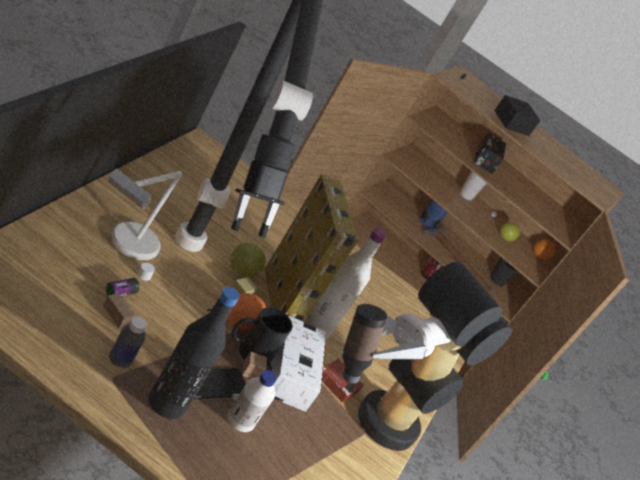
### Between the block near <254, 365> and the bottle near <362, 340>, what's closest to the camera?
That's the bottle.

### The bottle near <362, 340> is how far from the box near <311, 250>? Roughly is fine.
Just about 46 centimetres.

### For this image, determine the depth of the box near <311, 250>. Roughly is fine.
The depth is 194 centimetres.

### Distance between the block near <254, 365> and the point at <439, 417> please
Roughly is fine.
Estimated: 135 centimetres.

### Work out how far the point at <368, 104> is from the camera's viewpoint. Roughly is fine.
Approximately 288 centimetres.

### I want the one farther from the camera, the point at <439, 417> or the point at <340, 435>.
My answer is the point at <439, 417>.

